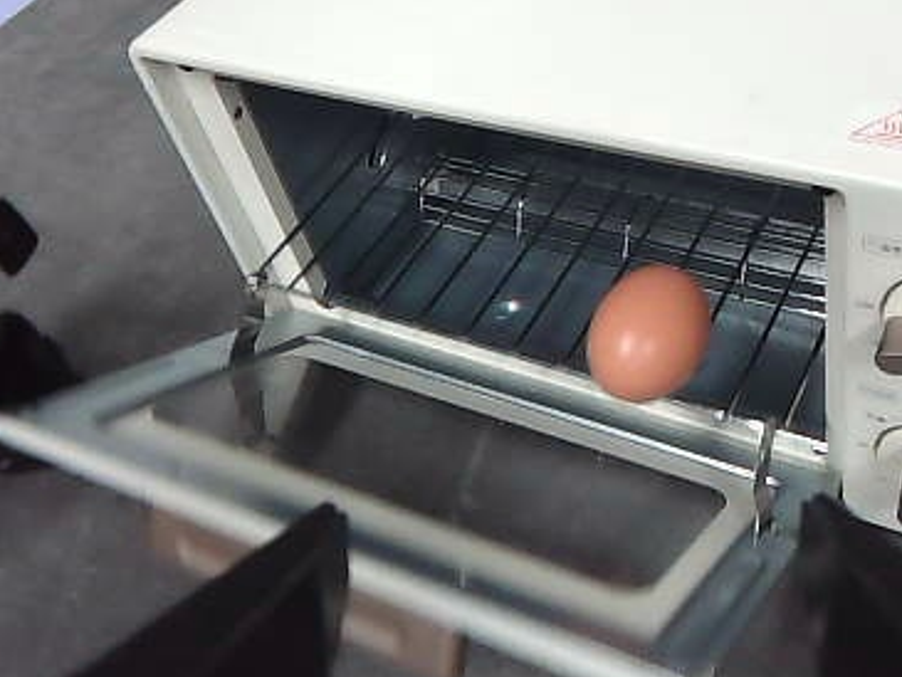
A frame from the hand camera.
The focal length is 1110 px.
| the egg at pixel <648, 329> z distance from camera | 42.5 cm |
| L/R of the egg at pixel <648, 329> w.r.t. gripper | Right |
